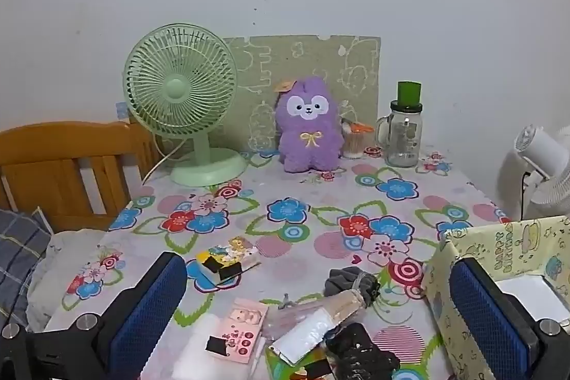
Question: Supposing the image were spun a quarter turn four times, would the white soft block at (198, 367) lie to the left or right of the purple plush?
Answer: Left.

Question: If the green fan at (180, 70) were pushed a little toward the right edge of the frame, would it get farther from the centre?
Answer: No.

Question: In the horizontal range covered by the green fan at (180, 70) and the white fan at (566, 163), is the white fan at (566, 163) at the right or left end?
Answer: Right.

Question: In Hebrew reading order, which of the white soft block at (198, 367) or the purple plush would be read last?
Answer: The white soft block.

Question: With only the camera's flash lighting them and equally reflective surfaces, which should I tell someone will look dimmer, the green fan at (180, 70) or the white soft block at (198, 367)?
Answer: The green fan.

